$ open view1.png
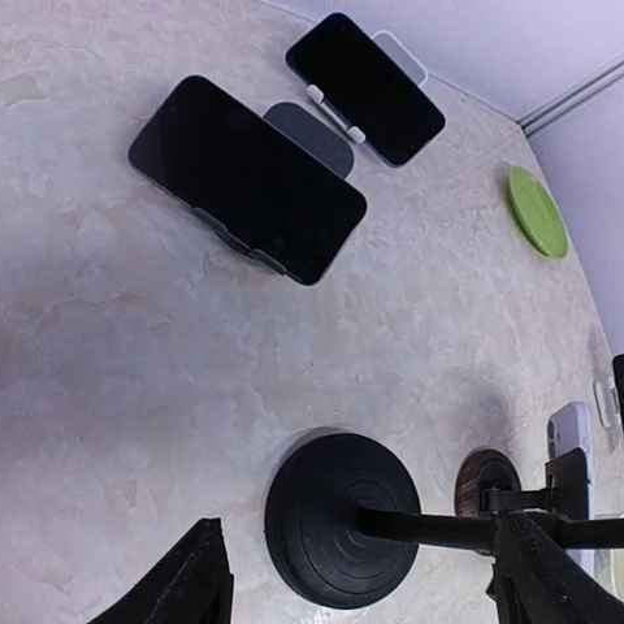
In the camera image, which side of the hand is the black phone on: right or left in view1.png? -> Left
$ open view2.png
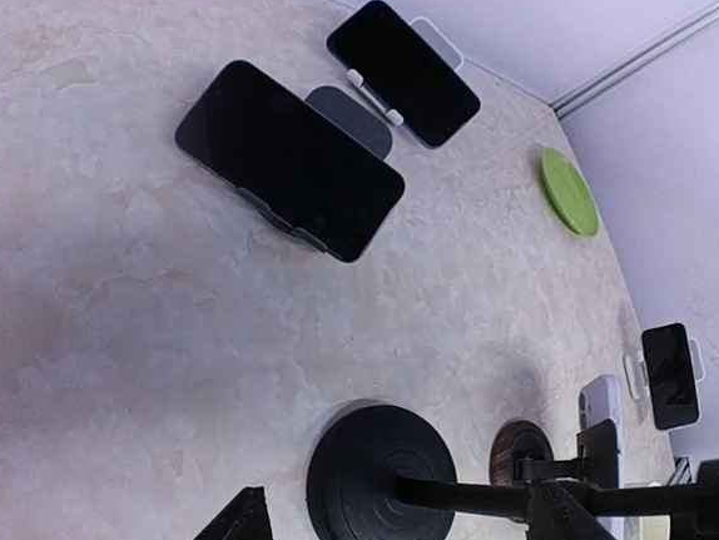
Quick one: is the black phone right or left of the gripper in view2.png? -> Left
